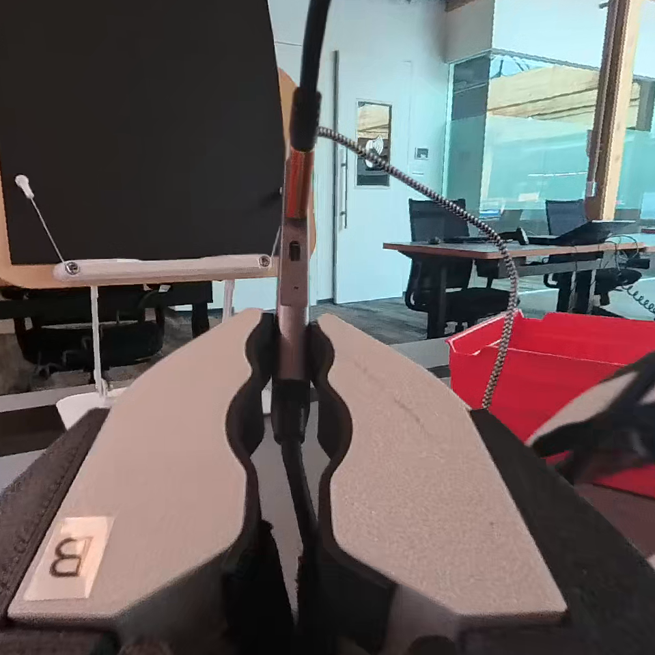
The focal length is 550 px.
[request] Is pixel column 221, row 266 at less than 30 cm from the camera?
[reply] no
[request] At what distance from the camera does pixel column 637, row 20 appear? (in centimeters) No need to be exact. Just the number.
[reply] 446
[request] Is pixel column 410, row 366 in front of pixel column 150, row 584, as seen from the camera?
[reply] no
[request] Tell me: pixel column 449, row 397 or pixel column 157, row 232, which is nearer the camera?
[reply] pixel column 449, row 397
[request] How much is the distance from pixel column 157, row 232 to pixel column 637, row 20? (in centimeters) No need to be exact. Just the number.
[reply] 513
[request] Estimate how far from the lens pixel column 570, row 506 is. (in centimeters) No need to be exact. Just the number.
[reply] 8
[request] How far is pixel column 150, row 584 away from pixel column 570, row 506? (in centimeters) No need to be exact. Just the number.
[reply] 6
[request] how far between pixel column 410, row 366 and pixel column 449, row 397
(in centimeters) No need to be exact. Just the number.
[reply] 1
